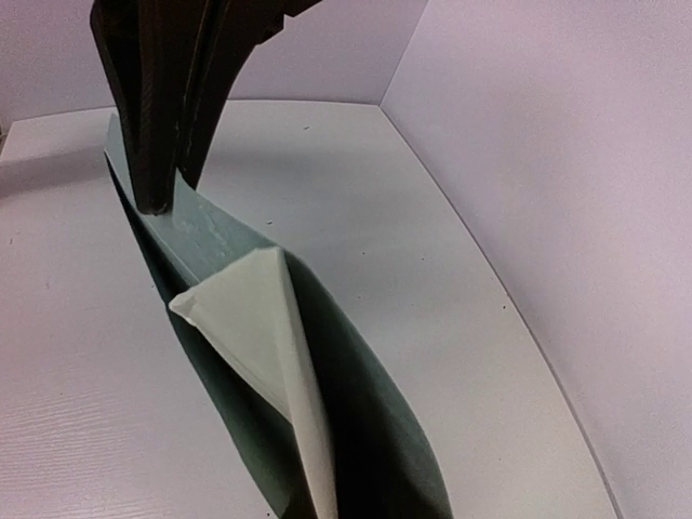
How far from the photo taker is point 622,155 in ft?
1.155

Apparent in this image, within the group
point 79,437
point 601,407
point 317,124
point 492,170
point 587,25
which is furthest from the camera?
point 317,124

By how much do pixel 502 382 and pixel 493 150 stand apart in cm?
34.5

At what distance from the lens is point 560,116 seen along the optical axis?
0.417m

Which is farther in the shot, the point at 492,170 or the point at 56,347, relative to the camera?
the point at 492,170

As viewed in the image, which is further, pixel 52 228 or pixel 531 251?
pixel 531 251

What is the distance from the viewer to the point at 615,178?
36.6cm

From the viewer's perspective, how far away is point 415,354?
41.5 centimetres

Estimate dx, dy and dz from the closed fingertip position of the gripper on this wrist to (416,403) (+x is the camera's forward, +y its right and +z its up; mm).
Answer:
(286, 86, -104)

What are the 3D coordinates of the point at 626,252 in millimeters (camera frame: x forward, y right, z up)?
(368, 359, 10)

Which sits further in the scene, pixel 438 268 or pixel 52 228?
pixel 438 268

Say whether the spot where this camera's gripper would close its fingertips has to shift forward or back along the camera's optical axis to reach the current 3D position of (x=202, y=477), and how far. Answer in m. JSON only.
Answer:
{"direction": "forward", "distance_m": 0.178}

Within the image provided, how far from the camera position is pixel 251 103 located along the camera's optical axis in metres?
0.608

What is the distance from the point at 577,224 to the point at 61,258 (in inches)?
25.22

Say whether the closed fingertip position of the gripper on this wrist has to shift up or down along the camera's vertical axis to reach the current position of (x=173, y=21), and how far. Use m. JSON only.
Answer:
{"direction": "up", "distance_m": 0.102}

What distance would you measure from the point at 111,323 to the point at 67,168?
0.834 feet

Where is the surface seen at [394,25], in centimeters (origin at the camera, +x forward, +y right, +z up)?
(58.9, 10.3, 43.4)

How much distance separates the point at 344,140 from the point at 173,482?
56.0cm

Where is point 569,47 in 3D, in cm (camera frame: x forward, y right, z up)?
(37.6, 31.0, 28.6)

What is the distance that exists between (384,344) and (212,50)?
0.377m

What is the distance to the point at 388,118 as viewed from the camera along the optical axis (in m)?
0.737

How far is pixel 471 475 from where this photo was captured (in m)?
0.343

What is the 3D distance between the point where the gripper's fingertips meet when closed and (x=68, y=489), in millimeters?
302

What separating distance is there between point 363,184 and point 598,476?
0.571 metres

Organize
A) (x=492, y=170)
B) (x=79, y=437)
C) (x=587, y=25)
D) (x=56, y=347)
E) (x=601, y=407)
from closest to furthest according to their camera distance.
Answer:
(x=79, y=437), (x=56, y=347), (x=587, y=25), (x=601, y=407), (x=492, y=170)

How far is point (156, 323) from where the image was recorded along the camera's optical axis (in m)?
0.339

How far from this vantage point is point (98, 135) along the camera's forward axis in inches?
17.97
